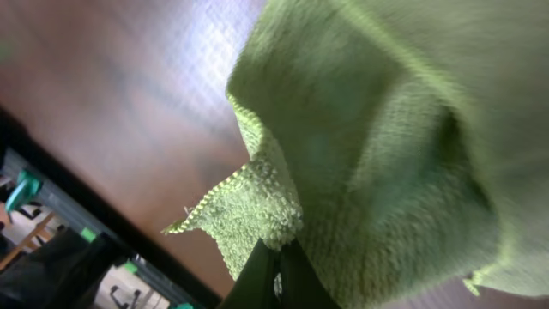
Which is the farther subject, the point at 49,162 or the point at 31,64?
the point at 49,162

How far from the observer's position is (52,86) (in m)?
0.233

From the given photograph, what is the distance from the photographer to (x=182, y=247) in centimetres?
31.7

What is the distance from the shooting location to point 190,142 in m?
0.216

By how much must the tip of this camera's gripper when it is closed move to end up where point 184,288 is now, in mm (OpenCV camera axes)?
(-107, 130, 243)

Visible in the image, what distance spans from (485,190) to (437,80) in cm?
5.9

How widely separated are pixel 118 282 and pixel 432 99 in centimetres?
242.0

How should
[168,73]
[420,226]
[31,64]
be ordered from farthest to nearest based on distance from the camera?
[31,64] → [168,73] → [420,226]

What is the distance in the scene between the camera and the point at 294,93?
0.135 m

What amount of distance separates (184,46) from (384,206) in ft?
0.479

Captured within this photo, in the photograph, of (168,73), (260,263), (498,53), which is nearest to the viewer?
(260,263)

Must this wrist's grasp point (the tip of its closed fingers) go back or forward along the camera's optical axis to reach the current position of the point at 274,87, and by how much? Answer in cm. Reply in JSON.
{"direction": "forward", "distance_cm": 3.9}

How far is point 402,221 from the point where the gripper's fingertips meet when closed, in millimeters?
72

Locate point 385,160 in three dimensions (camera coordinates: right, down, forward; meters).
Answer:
(0.056, 0.003, 0.136)

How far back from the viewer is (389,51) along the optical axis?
123mm

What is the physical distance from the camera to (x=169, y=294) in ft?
1.138

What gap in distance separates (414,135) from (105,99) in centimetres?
22.2

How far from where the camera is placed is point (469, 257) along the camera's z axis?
0.443 ft

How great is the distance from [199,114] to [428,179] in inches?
5.84

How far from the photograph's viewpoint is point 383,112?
0.444 feet

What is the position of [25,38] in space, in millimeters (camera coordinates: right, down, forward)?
(-189, -88, 212)

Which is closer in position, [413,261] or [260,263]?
[260,263]

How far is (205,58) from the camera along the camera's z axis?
17.1cm

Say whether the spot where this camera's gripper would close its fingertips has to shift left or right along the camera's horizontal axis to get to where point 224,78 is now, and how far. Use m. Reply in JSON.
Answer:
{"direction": "left", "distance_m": 0.030}

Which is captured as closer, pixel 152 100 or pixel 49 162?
pixel 152 100

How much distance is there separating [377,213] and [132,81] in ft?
0.606

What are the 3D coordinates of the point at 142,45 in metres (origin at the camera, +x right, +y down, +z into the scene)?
(-0.084, -0.070, 0.181)
